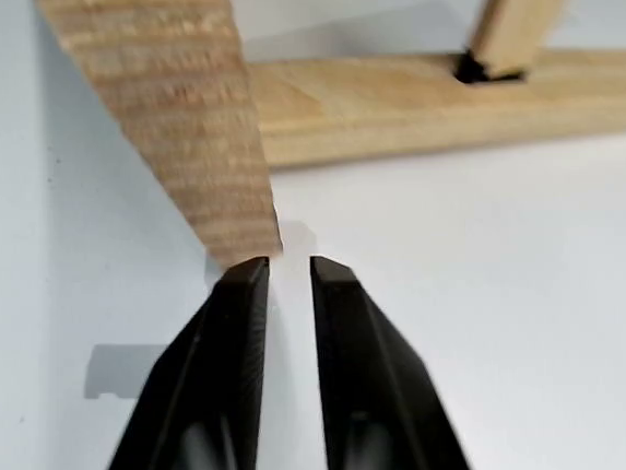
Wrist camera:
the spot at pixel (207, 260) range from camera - 5 inches
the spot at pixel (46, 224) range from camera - 5 inches
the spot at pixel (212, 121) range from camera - 3 inches
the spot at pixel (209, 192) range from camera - 3 inches
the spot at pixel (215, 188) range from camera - 3 inches
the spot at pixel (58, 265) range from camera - 5 inches
